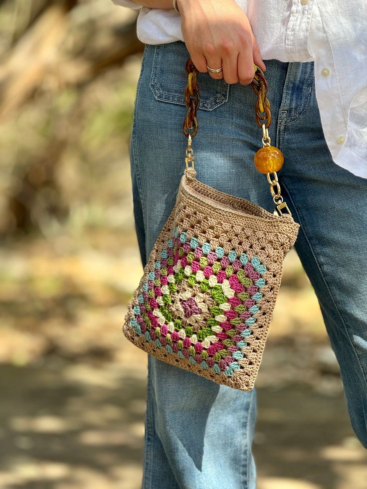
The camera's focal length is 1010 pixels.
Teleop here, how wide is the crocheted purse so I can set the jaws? Approx. 14.7 cm
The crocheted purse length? Approx. 35.0 cm
